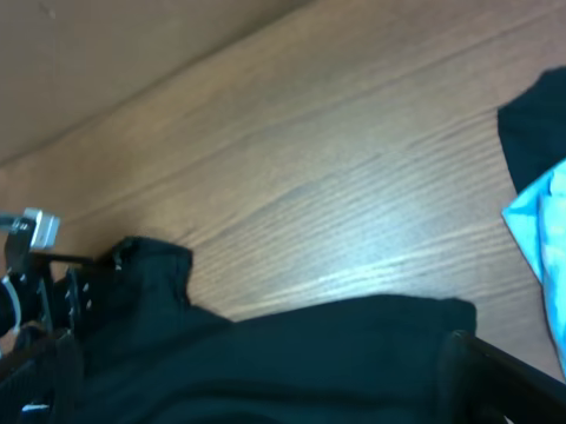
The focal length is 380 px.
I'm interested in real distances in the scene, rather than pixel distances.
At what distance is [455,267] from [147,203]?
0.41 metres

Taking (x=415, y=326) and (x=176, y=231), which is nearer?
(x=415, y=326)

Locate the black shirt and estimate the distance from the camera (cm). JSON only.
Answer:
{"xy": [298, 355], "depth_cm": 44.7}

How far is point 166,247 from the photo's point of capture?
0.53 meters

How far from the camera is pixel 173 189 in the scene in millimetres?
548

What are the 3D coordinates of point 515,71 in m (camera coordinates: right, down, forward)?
(0.265, -0.161, 0.449)

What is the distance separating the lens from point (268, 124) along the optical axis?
527 mm

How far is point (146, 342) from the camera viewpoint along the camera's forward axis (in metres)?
0.50

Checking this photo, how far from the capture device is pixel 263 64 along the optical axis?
1.810 feet

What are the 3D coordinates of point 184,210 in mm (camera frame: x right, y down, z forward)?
(-140, -3, 536)

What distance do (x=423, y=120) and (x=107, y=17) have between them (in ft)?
1.33

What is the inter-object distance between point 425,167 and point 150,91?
431 mm

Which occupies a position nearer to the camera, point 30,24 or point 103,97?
point 30,24

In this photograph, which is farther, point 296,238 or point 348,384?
point 296,238

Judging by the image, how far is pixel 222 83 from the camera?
0.56m

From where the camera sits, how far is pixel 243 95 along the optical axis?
0.55 metres

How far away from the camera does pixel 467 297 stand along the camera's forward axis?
1.356 feet

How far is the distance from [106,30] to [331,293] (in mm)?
433
